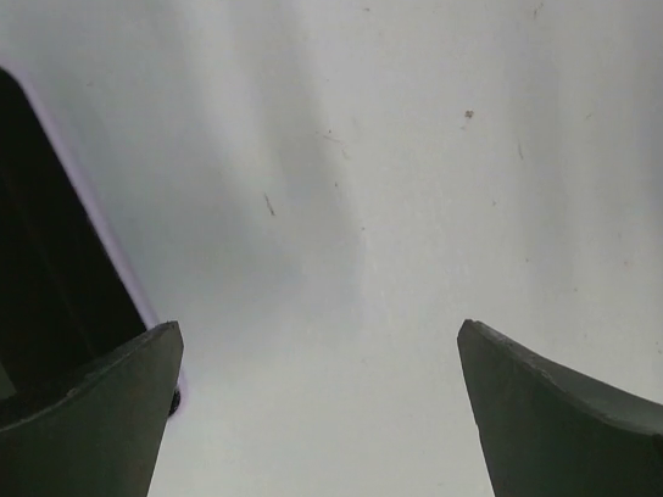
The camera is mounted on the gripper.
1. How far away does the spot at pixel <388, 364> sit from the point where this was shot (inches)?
9.5 in
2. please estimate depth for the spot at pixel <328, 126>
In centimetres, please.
20.7 cm
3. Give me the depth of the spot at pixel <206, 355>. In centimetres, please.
20.9 cm
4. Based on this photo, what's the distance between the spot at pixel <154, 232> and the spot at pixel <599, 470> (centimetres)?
17.0 cm
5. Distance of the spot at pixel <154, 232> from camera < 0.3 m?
yes
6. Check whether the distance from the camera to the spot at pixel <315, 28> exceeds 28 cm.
no
